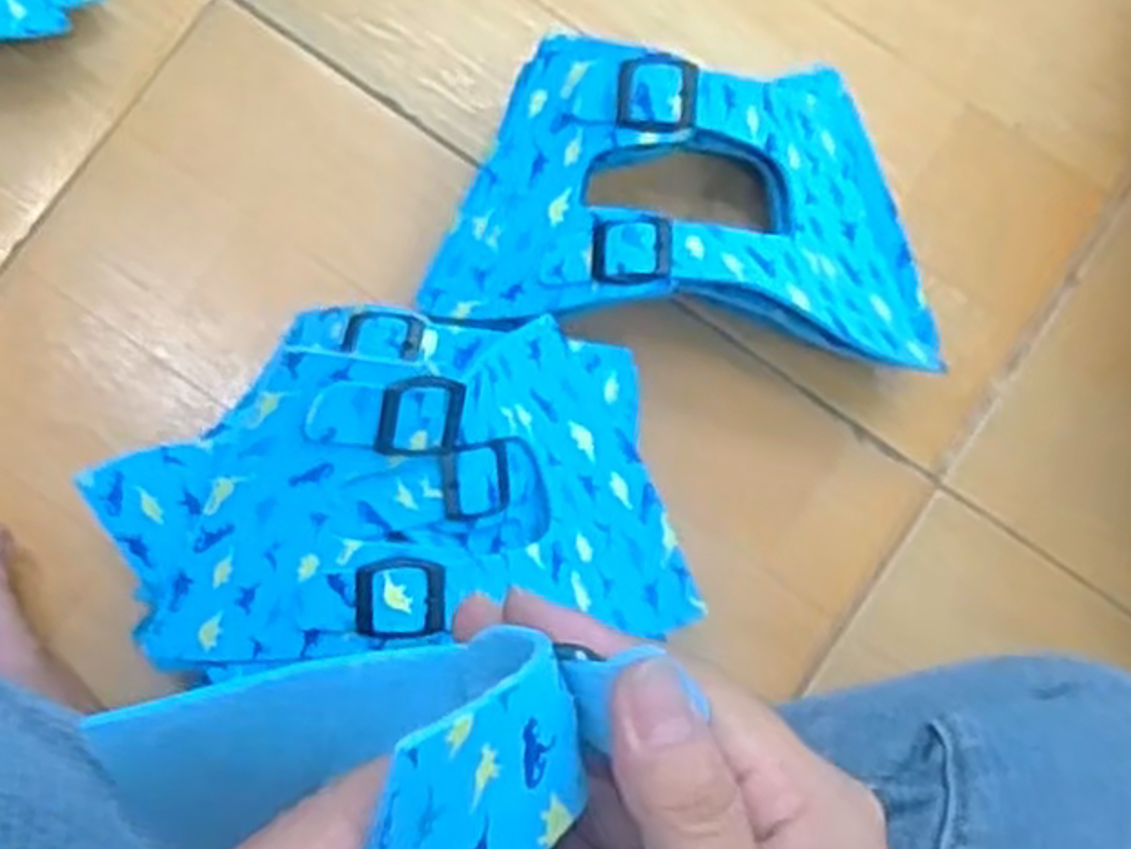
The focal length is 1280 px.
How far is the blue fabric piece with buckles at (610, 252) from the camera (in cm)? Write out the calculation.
Edge pixels: (415, 302), (945, 359)
Real size ≈ 23.1 cm
Size in the image = √((945 - 415)² + (359 - 302)²) = 533 px
Distance from the camera = focal length × real size / size in the image = 1280 × 23.1 / 533 = 55.5 cm
